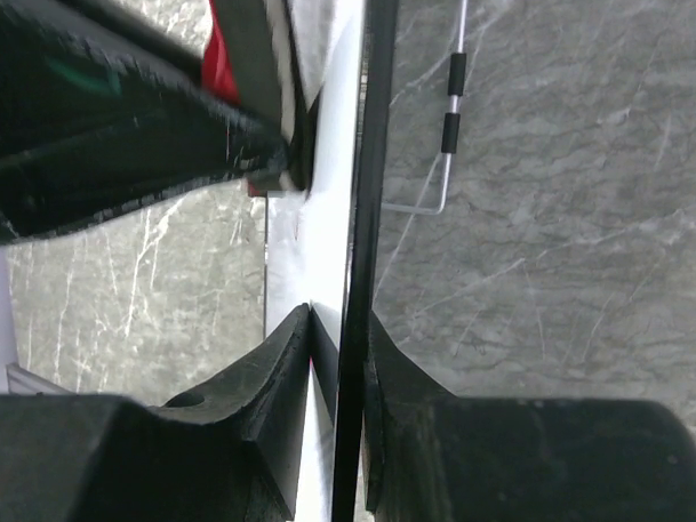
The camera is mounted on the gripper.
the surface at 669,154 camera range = 9.8 inches
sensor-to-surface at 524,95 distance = 11.1 inches
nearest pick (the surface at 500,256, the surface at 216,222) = The surface at 500,256
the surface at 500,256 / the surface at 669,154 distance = 4.4 inches
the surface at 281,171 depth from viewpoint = 5.6 inches
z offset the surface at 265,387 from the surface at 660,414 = 1.9 inches
